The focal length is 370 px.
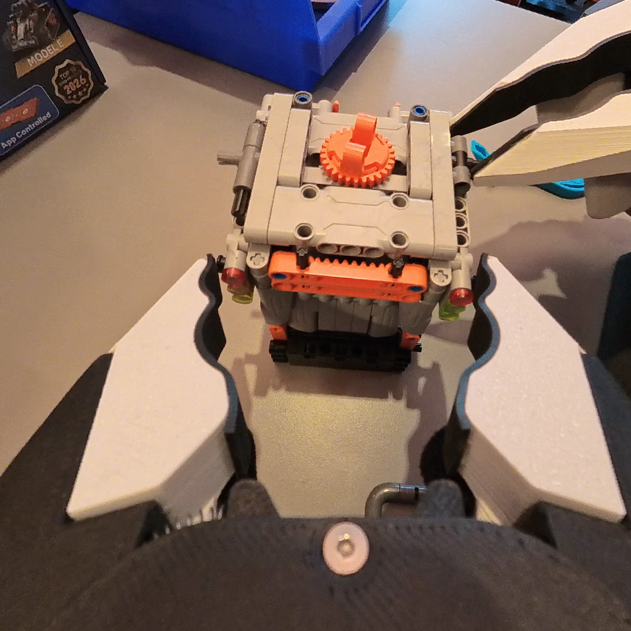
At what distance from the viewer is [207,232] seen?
9.79 inches

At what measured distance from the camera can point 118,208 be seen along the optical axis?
258 millimetres

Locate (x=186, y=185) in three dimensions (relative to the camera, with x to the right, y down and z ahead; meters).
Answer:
(-0.089, -0.093, 0.264)

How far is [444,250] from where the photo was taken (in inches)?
4.71

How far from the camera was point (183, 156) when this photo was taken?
0.900 feet

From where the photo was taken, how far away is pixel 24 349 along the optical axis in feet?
0.73

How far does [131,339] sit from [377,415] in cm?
14.1

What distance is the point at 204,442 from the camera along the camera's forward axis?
0.07 metres

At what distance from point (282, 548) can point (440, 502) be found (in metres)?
0.02

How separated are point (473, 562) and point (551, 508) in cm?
1.9

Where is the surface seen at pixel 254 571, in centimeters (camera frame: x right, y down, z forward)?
(-0.7, 3.2, 5.0)

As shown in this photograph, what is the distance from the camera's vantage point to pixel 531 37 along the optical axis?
1.071 feet

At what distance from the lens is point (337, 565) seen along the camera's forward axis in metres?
0.05

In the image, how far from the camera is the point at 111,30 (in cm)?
33.4

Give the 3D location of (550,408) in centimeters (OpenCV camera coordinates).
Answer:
(4.7, 1.8, 7.0)
